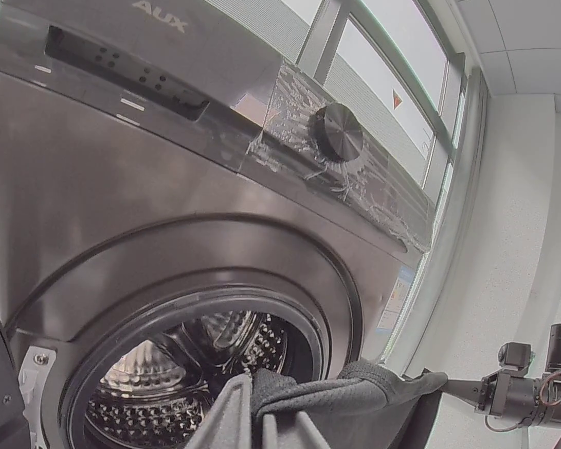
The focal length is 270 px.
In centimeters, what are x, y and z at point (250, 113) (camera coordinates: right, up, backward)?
(-2.2, 8.7, -20.0)

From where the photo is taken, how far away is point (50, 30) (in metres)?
0.11

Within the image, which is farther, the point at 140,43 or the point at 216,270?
the point at 216,270

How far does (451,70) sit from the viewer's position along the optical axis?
2.00 metres

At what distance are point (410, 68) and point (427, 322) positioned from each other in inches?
74.28

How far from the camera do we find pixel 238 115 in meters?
0.20

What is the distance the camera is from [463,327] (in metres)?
1.88

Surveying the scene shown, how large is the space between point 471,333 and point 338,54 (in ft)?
7.22

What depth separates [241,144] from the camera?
20.8 cm

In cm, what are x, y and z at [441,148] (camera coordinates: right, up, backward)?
(133.9, 63.1, -202.4)

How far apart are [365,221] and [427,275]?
6.643ft

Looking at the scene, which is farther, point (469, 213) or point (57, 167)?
point (469, 213)

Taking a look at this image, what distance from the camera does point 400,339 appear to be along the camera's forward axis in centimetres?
194.7

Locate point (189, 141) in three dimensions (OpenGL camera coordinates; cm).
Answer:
(-6.6, 6.1, -18.5)

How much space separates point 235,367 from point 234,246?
0.51m

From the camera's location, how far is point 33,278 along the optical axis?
137mm

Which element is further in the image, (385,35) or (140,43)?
(385,35)

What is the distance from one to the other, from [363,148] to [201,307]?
242 millimetres

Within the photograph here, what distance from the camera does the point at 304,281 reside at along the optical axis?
296mm

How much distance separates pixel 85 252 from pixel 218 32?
7.64 inches

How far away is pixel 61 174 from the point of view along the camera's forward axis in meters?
0.14

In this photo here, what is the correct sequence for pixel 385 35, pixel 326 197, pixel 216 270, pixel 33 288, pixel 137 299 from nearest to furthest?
1. pixel 33 288
2. pixel 137 299
3. pixel 216 270
4. pixel 326 197
5. pixel 385 35

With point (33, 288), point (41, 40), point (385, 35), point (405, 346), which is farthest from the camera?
point (405, 346)
